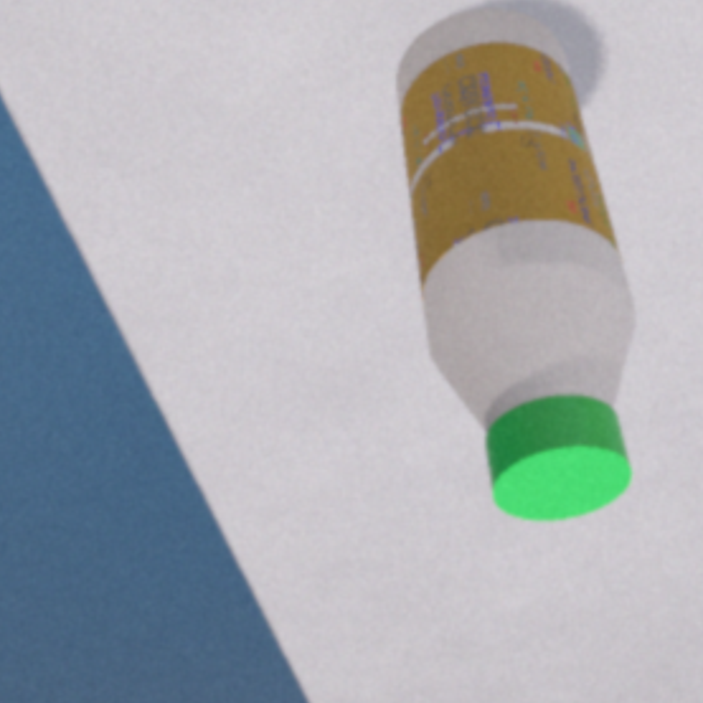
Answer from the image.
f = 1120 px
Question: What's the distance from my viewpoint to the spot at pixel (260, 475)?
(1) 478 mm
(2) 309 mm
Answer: 1

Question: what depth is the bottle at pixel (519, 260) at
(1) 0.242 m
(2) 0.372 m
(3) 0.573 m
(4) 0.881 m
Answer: 1

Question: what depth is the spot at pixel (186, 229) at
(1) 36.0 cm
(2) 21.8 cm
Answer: 1

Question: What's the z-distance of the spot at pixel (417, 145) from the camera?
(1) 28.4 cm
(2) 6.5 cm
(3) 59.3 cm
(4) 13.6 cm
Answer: 1

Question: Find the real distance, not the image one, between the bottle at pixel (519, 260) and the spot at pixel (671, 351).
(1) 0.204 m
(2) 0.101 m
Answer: 1

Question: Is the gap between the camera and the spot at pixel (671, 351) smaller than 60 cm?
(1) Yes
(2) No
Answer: 1

